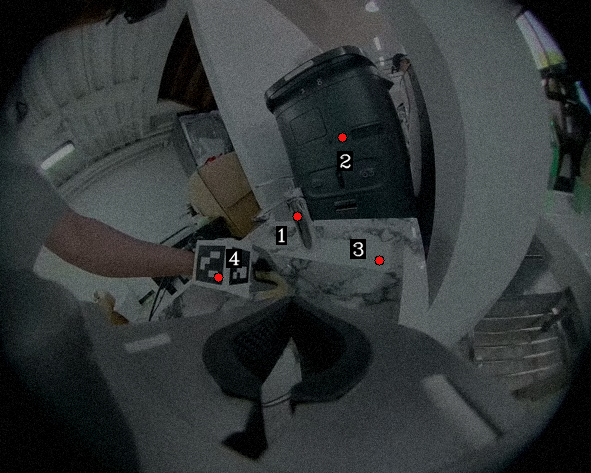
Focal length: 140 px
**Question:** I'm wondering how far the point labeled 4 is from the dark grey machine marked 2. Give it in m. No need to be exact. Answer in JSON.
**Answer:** {"value_m": 0.59}

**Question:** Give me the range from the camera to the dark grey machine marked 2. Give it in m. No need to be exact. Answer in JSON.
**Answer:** {"value_m": 0.47}

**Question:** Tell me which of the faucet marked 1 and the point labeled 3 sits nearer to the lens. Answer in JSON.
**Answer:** {"value": "point labeled 3"}

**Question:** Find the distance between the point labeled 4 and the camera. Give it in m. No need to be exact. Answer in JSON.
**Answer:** {"value_m": 0.16}

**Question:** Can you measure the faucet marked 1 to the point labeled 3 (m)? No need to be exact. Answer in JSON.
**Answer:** {"value_m": 0.18}

